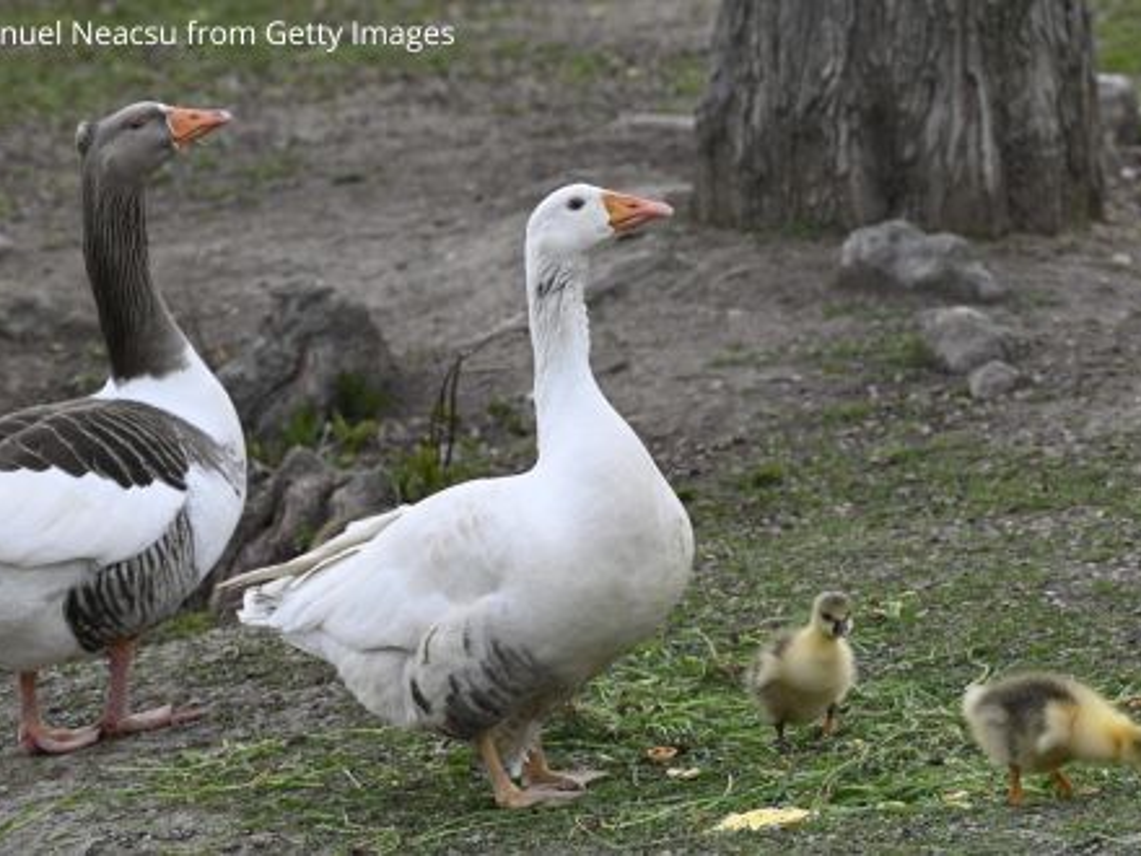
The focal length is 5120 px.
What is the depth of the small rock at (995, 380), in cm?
2135.9
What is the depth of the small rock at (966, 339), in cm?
2203.1
